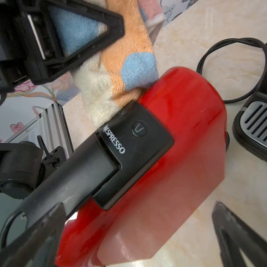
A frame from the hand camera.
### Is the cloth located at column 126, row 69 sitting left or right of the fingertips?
left

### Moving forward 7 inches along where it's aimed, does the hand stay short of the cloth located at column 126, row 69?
no

